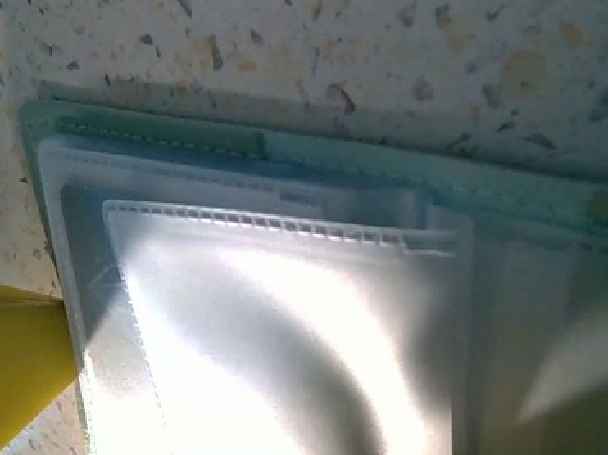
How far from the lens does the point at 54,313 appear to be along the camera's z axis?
0.13 metres

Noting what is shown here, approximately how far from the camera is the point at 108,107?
112mm

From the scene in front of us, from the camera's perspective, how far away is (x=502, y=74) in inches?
2.77

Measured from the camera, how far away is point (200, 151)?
3.83 inches

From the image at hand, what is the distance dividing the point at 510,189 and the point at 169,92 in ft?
0.18

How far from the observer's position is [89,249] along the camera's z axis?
110 mm

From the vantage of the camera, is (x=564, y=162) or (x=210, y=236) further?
(x=210, y=236)

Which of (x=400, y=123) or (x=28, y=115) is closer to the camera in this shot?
(x=400, y=123)

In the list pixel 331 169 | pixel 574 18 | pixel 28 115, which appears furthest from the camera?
pixel 28 115

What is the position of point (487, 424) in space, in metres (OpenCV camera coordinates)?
(0.023, 0.025, 0.079)

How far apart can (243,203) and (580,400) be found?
0.05 meters

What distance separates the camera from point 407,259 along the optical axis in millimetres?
76

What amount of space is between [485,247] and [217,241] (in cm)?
3.7

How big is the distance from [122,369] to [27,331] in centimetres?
1.9

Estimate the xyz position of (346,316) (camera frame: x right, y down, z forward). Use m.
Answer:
(0.006, 0.012, 0.083)

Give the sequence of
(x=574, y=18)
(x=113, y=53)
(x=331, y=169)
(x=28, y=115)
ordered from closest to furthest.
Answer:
1. (x=574, y=18)
2. (x=331, y=169)
3. (x=113, y=53)
4. (x=28, y=115)

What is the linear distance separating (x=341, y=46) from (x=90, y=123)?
55 millimetres

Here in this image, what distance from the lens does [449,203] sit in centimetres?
7.5

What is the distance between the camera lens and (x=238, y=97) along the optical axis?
93 mm

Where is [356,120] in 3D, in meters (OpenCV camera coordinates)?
(0.007, -0.013, 0.083)

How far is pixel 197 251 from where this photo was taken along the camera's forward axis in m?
0.09

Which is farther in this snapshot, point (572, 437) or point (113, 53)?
point (113, 53)
